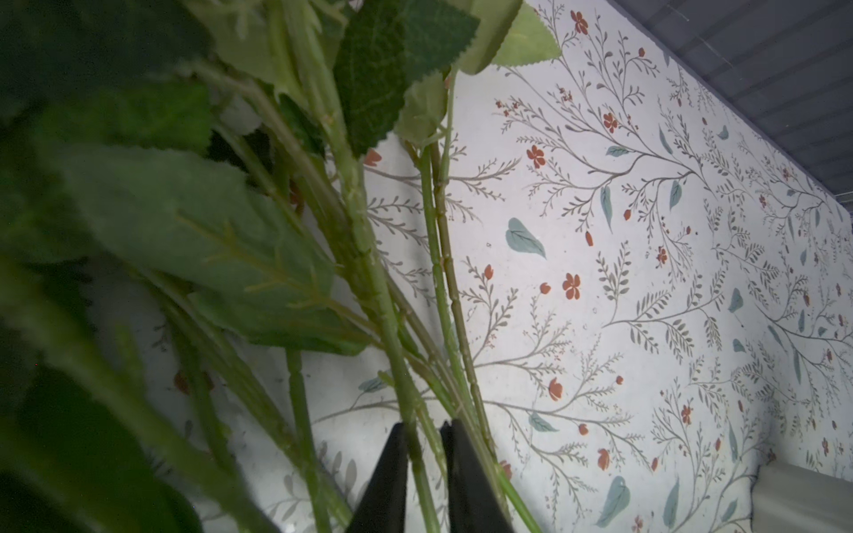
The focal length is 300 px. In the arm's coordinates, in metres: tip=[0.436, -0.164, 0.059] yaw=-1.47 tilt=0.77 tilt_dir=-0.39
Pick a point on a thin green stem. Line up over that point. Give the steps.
Thin green stem: at (312, 472)
Spot straight below the gripper: (383, 408)
Offset right in the picture ≈ -0.029 m
Offset up in the picture ≈ -0.017 m
Picture right, in the arm's axes = (cos(yaw), sin(yaw)) = (cos(-1.47), sin(-1.47)) = (0.101, -0.995)
Picture up, in the arm's axes = (-sin(yaw), cos(yaw)) = (0.995, 0.101)
Move = offset right × picture right + offset up × picture up = -0.029 × (0.101, -0.995) + (-0.017) × (0.995, 0.101) = (-0.020, 0.027) m
Goal = tip + move = (0.436, -0.164) + (-0.020, 0.027) = (0.416, -0.137) m
Length of the move = √((-0.020)² + 0.027²) = 0.034 m
Lined up before the move (within 0.02 m)? 0.034 ≥ 0.02, so no
